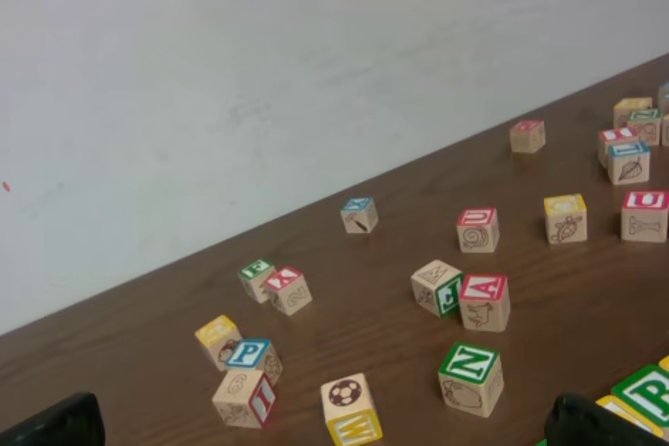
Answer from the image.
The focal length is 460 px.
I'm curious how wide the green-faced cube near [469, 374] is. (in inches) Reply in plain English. The green-faced cube near [469, 374] has a width of 1.6 inches.
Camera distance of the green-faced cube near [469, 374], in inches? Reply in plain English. The photo places the green-faced cube near [469, 374] at a depth of 10.7 inches.
